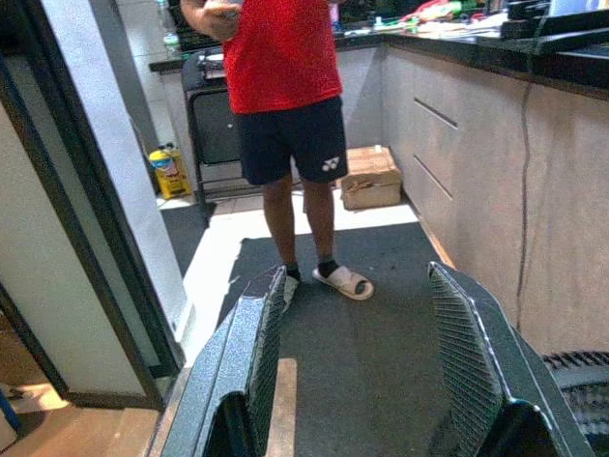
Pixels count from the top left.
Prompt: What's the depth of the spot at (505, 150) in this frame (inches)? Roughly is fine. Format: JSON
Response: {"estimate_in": 38}

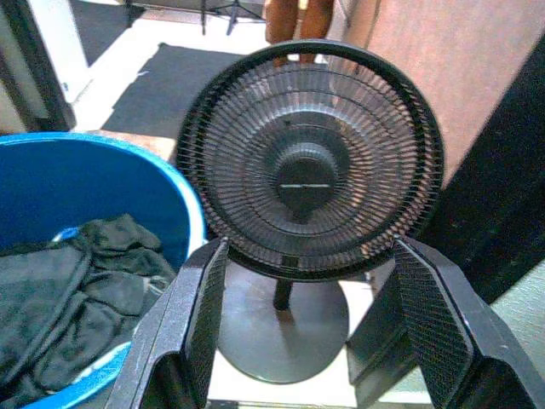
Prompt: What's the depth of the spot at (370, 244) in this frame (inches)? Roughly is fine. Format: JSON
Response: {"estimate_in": 19}

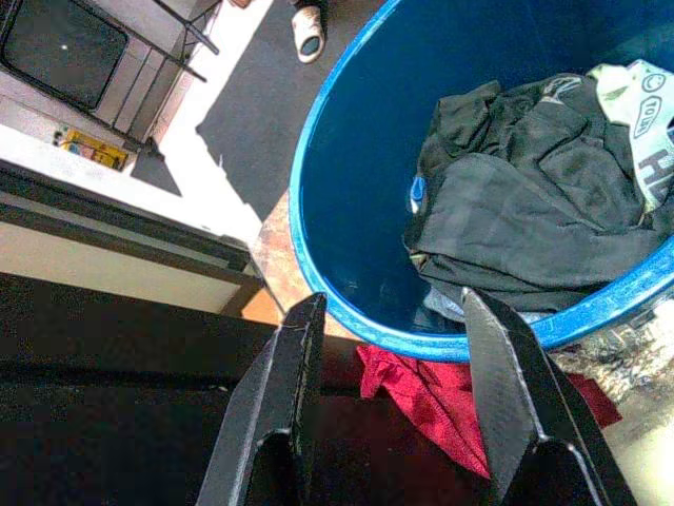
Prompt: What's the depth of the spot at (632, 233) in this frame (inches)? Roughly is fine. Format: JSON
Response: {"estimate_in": 10}

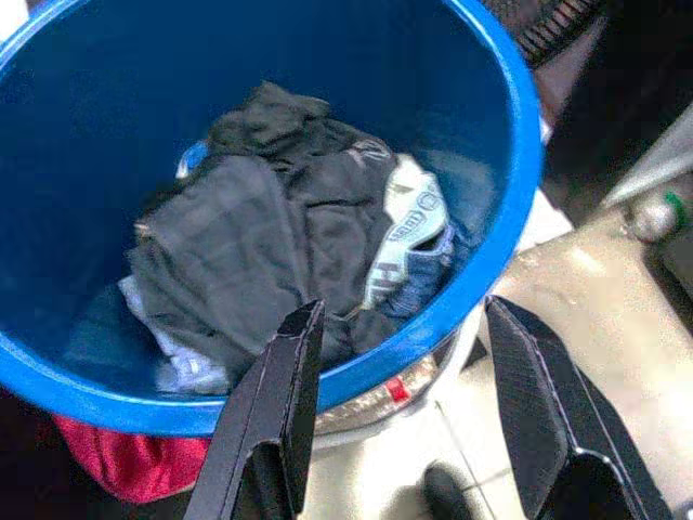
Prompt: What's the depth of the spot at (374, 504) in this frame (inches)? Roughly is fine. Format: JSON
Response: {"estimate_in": 25}

